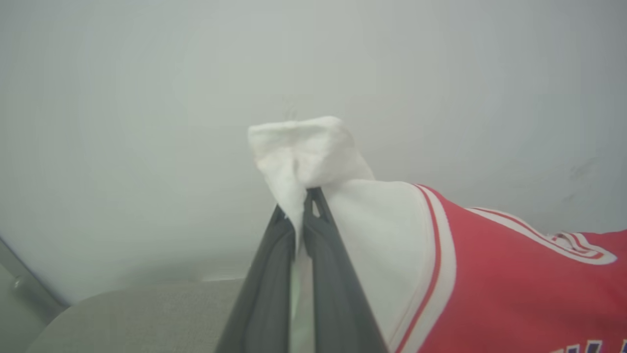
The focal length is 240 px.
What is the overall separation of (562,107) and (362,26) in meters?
0.449

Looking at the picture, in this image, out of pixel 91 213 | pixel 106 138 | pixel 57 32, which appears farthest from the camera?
pixel 91 213

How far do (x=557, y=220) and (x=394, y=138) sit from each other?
1.757 ft

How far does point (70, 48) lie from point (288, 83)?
354 millimetres

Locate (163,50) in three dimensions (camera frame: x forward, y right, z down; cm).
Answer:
(37.5, -23.7, -19.0)

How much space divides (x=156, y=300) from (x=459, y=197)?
24.70 inches

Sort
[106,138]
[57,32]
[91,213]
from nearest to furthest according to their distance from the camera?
[57,32] < [106,138] < [91,213]

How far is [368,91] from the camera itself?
1.394 ft

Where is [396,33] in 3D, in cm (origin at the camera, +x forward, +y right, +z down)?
(38.7, 13.8, -22.2)

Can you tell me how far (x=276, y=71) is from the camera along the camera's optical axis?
0.400 metres

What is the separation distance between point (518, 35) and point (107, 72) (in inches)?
27.60

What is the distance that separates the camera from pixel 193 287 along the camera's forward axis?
16.04 inches

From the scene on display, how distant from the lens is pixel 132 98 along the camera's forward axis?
40.2cm

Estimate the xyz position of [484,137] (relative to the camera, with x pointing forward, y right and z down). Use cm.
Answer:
(47.8, 35.1, -6.4)

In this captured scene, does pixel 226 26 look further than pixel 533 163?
No

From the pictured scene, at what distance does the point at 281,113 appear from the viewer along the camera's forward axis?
43.1cm

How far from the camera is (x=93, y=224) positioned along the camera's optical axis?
51.7 centimetres

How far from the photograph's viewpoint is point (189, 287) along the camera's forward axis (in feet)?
1.336

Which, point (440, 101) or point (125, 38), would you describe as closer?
point (125, 38)

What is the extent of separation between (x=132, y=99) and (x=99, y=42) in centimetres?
9.4

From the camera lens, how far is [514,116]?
0.463 m

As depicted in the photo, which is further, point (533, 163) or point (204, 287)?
point (533, 163)

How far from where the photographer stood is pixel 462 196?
0.536 m
